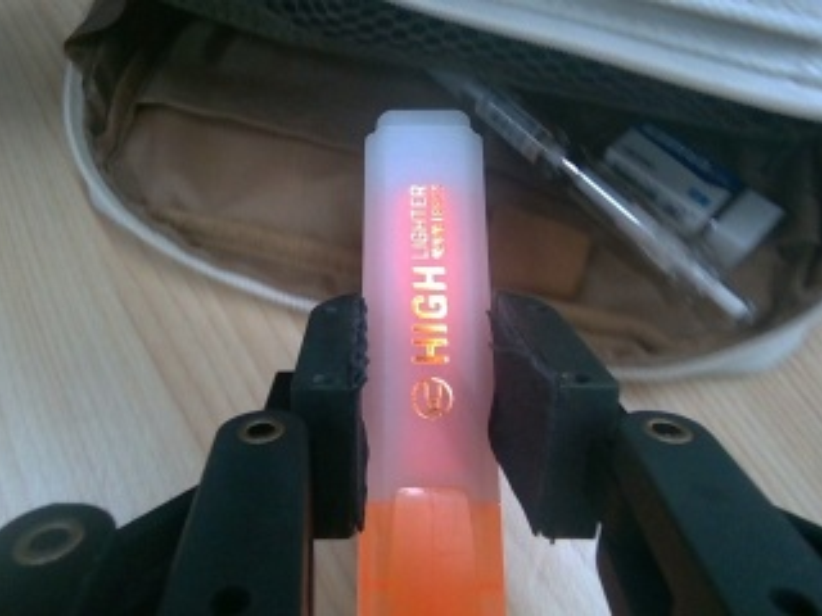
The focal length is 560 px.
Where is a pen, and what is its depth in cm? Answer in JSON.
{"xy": [610, 193], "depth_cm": 14.2}
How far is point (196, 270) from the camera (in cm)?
16.1
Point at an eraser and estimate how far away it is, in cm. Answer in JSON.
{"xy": [743, 224], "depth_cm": 13.7}
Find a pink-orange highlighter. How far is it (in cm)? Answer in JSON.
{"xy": [419, 319], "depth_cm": 9.1}
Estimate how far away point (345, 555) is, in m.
0.114
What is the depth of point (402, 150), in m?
0.100
